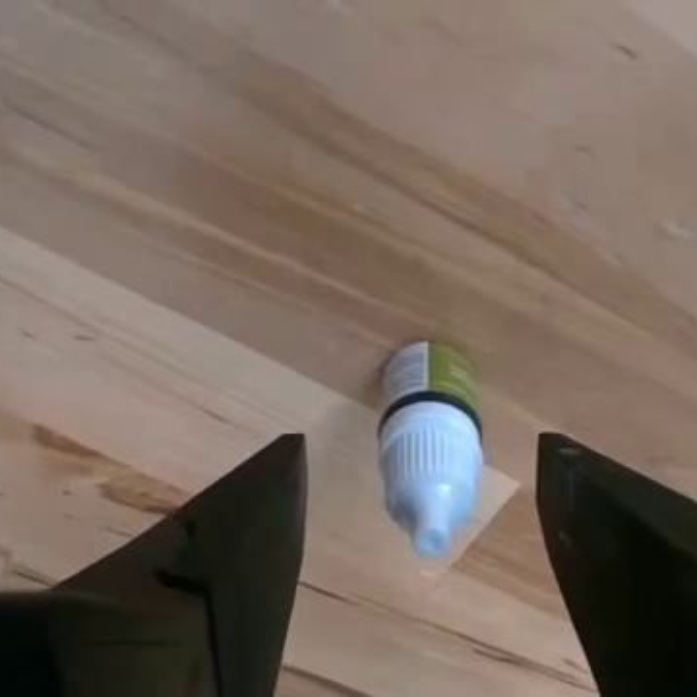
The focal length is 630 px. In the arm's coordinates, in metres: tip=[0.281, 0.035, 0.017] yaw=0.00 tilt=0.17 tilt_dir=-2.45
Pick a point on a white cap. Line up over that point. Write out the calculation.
White cap: at (428, 434)
Going straight down, the gripper lands at: (426, 458)
Error right in the picture ≈ 0.000 m
Error up in the picture ≈ 0.008 m
Picture right, in the arm's axes = (cos(yaw), sin(yaw)) = (cos(0.00), sin(0.00)) = (1.000, 0.000)
Picture up, in the arm's axes = (-sin(yaw), cos(yaw)) = (0.000, 1.000)
Move = error right × picture right + error up × picture up = 0.000 × (1.000, 0.000) + 0.008 × (0.000, 1.000) = (0.000, 0.008) m
Goal = tip + move = (0.281, 0.035) + (0.000, 0.008) = (0.281, 0.043) m
Distance to move = √(0.000² + 0.008²) = 0.008 m
Already lined up (within 0.02 m)? 0.008 < 0.02, so yes
